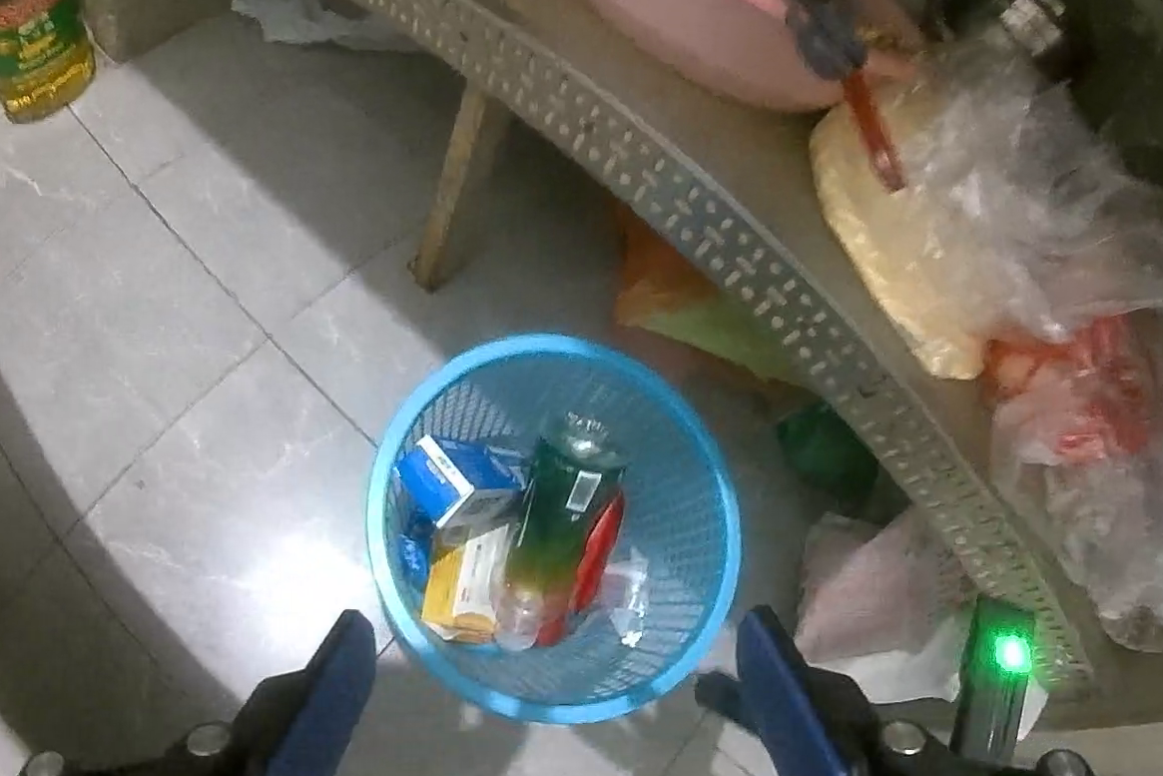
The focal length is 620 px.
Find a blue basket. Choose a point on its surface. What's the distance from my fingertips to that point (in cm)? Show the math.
Where the fingertips would meet: pixel (557, 624), depth ~ 13.1 cm
Blue basket: pixel (502, 388), depth ~ 44.7 cm
Forward = object depth - fingertip depth = 44.7 - 13.1 = 31.6 cm
Right of the fingertips ~ -4.1 cm
Down from the fingertips ~ -9.0 cm
Total distance = sqrt(forward**2 + right**2 + down**2) = sqrt(31.6**2 + (-4.1)**2 + (-9.0)**2) = 33.1 cm
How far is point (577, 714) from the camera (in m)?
0.357
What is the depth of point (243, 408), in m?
0.540
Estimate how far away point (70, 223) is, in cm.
51.1
